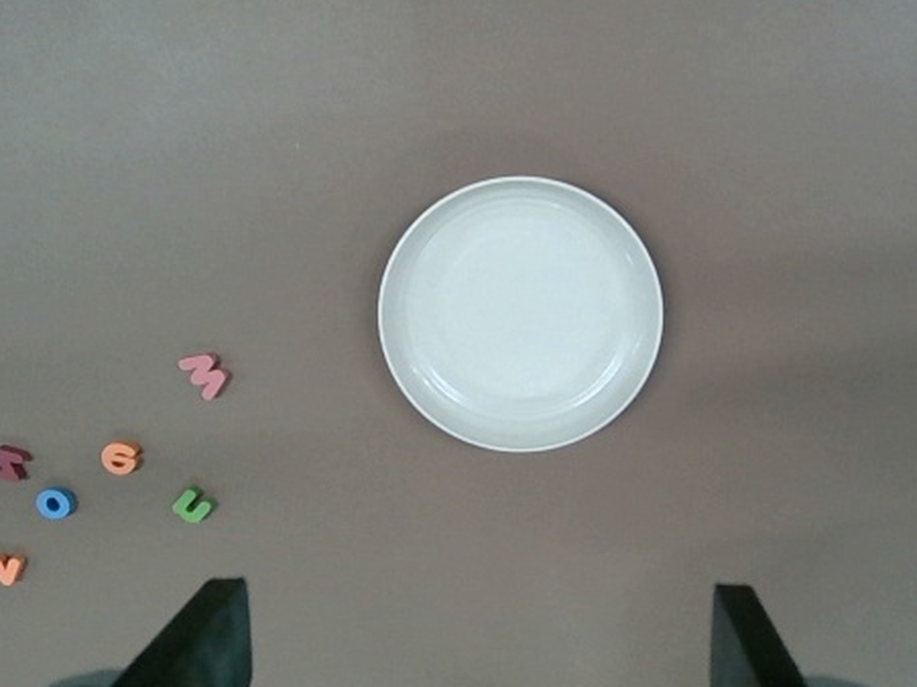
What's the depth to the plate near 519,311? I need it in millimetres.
569
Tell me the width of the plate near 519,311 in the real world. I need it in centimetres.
19.8
